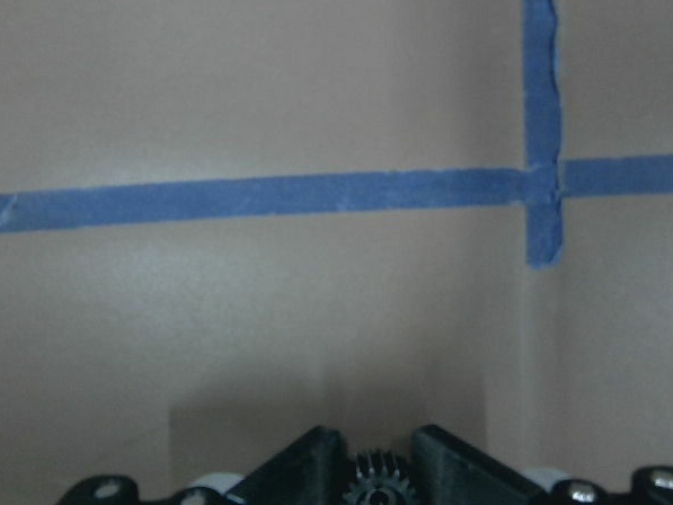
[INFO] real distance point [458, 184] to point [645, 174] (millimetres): 49
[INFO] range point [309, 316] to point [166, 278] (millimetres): 39
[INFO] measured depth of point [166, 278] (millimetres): 137
